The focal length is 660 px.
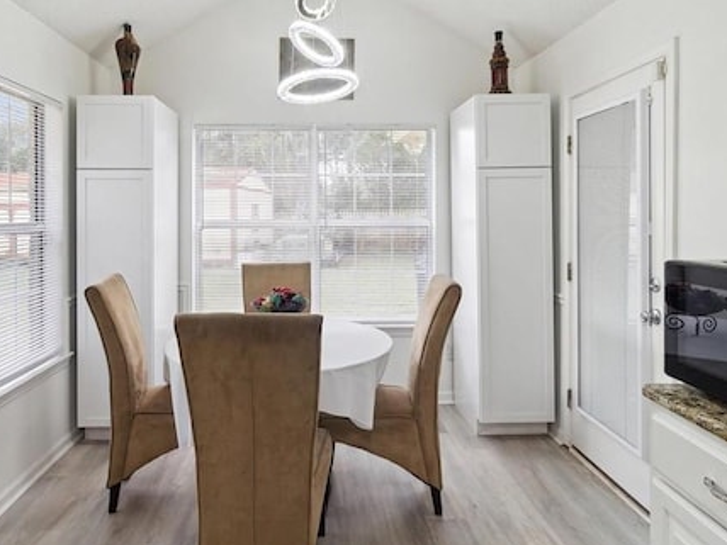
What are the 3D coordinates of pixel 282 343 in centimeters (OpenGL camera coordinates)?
(-23, -21, -188)

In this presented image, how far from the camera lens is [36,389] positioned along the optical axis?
10.9ft

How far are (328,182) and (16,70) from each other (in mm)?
2141

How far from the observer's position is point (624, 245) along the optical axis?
3.28 metres

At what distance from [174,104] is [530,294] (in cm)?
268

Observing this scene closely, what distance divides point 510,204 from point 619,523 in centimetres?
189

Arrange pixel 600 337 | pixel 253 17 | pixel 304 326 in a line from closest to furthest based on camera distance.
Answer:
pixel 304 326 → pixel 600 337 → pixel 253 17

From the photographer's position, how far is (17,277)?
10.5 ft

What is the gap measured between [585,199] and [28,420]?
10.5ft

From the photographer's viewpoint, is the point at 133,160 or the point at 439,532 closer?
the point at 439,532

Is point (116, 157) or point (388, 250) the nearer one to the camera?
point (116, 157)

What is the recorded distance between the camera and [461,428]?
4278mm

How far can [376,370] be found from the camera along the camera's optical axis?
271cm

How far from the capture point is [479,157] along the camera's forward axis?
406 centimetres

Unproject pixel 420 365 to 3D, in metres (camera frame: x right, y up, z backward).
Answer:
(0.24, -0.41, -2.90)

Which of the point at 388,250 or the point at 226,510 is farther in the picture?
the point at 388,250

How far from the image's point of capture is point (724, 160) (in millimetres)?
2521

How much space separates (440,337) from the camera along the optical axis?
2873mm

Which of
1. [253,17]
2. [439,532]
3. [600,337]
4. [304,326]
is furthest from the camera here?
[253,17]

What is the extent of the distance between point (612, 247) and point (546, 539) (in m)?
1.46

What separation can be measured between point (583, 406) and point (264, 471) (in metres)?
2.38

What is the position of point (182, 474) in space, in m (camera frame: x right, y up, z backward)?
(-0.96, -1.07, -3.38)

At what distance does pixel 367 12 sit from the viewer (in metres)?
4.58
